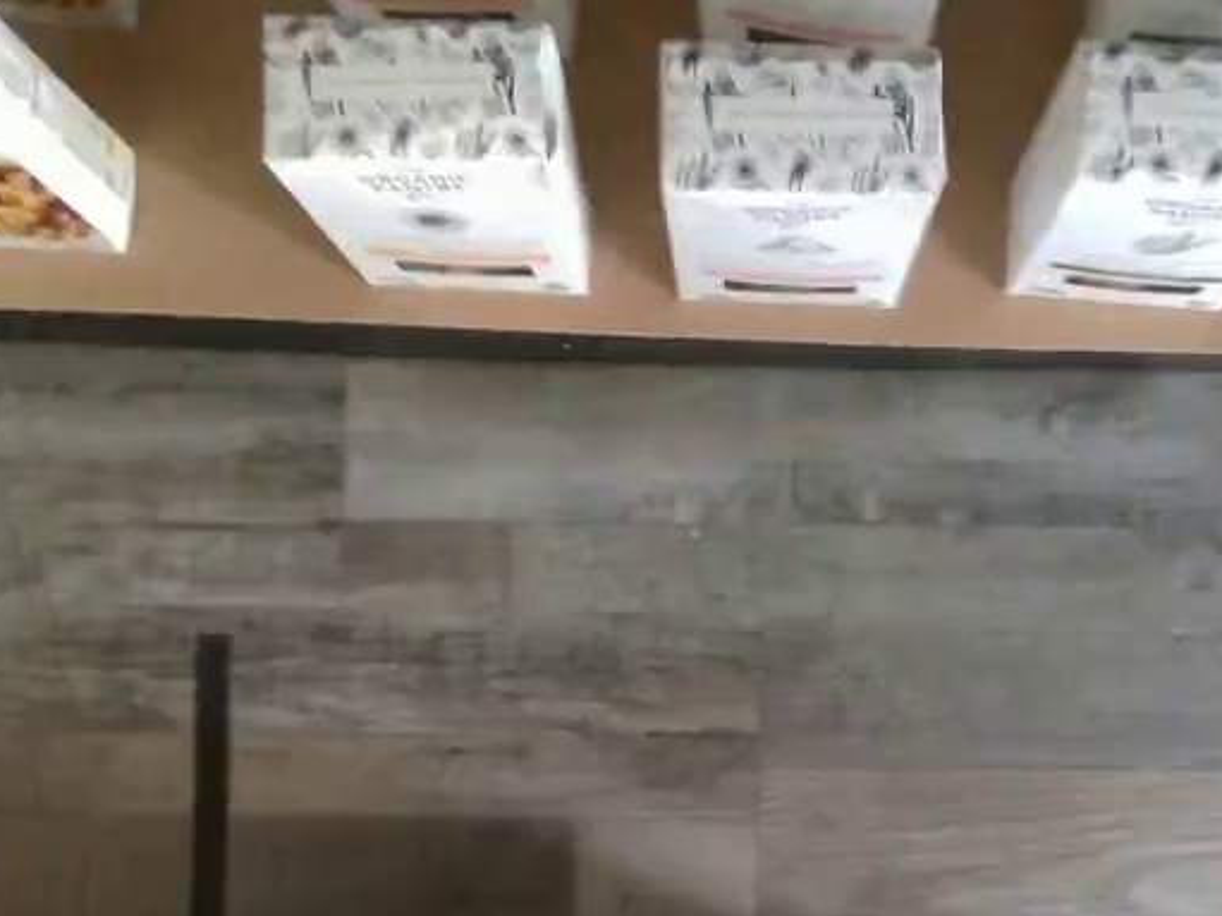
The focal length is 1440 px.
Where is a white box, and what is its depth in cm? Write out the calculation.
Pixel: (802, 154)
Edge pixels: (663, 171), (945, 178)
Size in pixels = √((945 - 663)² + (178 - 171)²) = 282 px
True size ≈ 12.0 cm
Depth = focal length × true size / size in pixels = 1440 × 12.0 / 282 = 61.3 cm
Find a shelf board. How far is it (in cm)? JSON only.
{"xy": [228, 249], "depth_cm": 78.5}
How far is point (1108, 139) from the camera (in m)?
0.614
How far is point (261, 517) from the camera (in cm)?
84.7
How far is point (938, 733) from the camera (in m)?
0.845
